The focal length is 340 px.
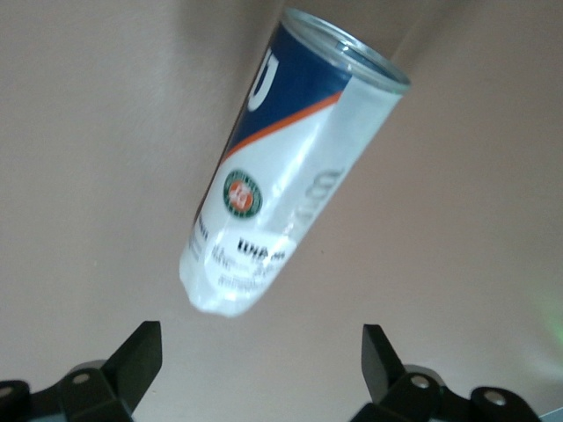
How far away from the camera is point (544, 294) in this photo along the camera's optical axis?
0.41 m

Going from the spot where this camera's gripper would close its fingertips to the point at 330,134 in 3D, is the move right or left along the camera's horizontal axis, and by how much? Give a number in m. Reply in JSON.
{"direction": "right", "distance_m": 0.033}

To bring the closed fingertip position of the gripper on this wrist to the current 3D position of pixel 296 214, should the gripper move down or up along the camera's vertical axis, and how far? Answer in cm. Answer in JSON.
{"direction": "up", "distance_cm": 6.3}

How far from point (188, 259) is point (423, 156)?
0.20 metres

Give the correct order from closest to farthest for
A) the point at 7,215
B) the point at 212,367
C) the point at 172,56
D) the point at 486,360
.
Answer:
the point at 172,56 → the point at 7,215 → the point at 212,367 → the point at 486,360

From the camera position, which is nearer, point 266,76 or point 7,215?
point 266,76

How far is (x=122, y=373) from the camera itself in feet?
0.38

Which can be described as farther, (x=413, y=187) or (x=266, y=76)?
(x=413, y=187)

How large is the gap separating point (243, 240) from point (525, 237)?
0.29m

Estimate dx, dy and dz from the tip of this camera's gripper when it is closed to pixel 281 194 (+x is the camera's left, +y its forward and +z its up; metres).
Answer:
(-0.009, 0.027, 0.073)

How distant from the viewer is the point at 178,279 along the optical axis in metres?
0.34

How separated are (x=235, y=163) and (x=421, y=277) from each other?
0.27 metres

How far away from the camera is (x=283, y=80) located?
0.16 m

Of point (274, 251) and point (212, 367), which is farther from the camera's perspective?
point (212, 367)

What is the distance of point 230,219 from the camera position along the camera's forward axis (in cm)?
21.0

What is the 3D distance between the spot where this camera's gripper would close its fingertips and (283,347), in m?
0.30

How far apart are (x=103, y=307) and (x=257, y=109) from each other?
0.30m

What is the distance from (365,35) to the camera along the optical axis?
0.21 m

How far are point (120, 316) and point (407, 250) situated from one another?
0.32 m

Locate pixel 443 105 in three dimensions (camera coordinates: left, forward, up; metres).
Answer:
(-0.114, 0.241, 0.078)

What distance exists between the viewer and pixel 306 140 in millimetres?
171

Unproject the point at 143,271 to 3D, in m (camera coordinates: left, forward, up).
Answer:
(0.138, 0.333, -0.055)

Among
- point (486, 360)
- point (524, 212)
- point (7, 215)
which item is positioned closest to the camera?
point (7, 215)

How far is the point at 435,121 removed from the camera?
0.25 meters

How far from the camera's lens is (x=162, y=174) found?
0.864ft

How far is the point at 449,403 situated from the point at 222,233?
0.503 feet

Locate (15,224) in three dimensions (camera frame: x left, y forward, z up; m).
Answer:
(0.227, 0.285, -0.008)
